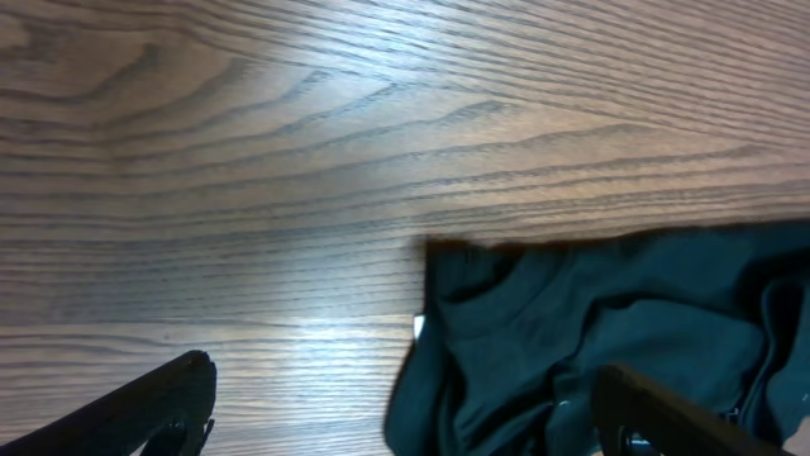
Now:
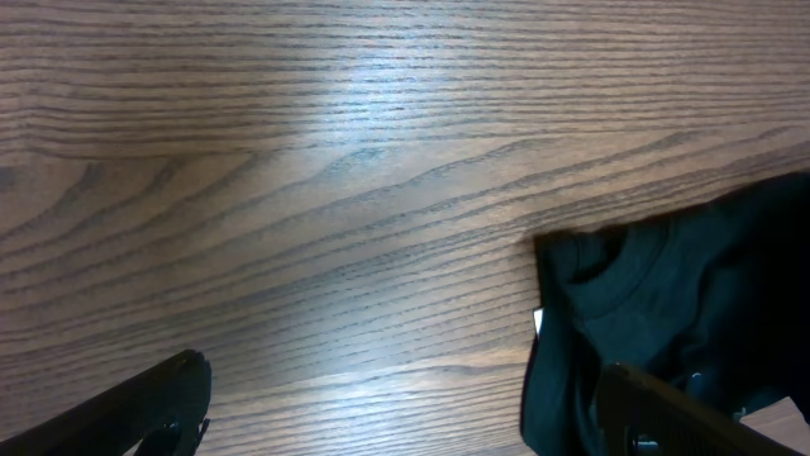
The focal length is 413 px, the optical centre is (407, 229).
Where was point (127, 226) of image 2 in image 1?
[253, 131]
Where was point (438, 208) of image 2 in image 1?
[538, 173]
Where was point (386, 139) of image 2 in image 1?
[513, 97]
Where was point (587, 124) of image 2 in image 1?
[681, 121]
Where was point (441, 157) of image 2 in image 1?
[554, 125]
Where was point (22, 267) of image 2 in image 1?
[141, 153]
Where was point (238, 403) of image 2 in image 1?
[312, 327]
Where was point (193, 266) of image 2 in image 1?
[305, 185]
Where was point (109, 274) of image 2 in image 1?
[224, 177]
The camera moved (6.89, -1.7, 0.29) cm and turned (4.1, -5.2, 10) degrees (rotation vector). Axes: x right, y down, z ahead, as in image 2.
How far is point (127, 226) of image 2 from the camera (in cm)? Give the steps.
Same point in image 1: (253, 131)
Lens distortion: small
Corrected for the turn = (253, 131) rotated by (-4.1, 5.2, -10) degrees = (284, 188)
Shift in x = 284 - 127 = 157 px
Pixels from centre = 284 - 407 = -123 px
Depth = (focal length × move right - pixels from centre × move ahead) / shift = (413 × 6.89 - (-123) × 0.29) / 157 = (2845.57 - (-35.67)) / 157 = 2881.24 / 157 = 18.4 cm
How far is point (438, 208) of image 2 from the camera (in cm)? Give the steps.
Same point in image 1: (538, 173)
Lens distortion: small
Corrected for the turn = (538, 173) rotated by (-4.1, 5.2, -10) degrees = (569, 176)
Shift in x = 569 - 438 = 131 px
Pixels from centre = 569 - 407 = 162 px
Depth = (focal length × move right - pixels from centre × move ahead) / shift = (413 × 6.89 - 162 × 0.29) / 131 = (2845.57 - 46.98) / 131 = 2798.59 / 131 = 21.4 cm
